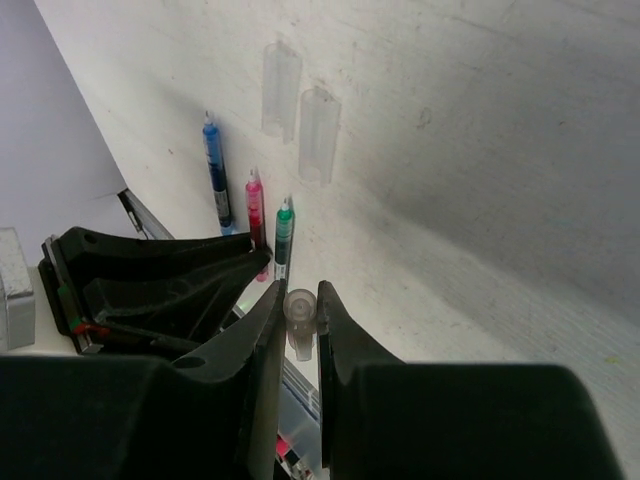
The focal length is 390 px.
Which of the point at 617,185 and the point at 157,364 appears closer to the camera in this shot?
the point at 157,364

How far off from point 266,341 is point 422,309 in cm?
11.2

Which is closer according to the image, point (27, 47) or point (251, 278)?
point (251, 278)

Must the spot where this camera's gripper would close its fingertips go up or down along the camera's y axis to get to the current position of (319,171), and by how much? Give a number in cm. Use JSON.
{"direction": "up", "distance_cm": 5.1}

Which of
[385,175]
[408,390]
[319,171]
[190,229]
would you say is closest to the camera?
[408,390]

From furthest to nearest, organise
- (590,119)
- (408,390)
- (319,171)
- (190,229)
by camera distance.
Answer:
(190,229) → (319,171) → (590,119) → (408,390)

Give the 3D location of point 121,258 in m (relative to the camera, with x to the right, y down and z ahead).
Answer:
(-0.118, 0.007, 0.232)

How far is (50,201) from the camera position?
0.607 metres

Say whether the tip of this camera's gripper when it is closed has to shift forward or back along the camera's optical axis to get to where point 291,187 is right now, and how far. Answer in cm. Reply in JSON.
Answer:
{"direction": "forward", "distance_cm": 6.3}

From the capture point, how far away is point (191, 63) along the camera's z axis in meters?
0.221

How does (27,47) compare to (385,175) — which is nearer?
(385,175)

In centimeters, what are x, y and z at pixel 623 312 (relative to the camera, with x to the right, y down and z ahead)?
(8.4, 1.9, 10.8)

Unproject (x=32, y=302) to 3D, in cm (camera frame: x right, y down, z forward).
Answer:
(-11.8, 2.3, 15.8)

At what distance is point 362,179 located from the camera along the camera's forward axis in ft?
0.533

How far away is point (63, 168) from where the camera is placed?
593mm

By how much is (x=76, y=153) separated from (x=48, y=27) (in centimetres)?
20.0

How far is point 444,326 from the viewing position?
17.6cm

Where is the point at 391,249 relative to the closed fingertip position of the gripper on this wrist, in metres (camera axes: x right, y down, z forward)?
(0.038, -0.015, 0.025)

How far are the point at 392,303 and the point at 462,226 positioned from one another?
0.075 meters

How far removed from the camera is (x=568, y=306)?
12.0 centimetres

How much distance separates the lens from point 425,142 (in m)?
0.127

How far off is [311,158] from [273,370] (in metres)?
0.110

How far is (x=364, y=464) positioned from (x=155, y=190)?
0.501m

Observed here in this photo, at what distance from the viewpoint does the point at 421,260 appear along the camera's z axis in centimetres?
16.3

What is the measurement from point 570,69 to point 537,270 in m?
0.060

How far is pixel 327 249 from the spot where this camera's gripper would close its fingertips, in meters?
0.074

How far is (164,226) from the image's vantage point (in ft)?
1.994
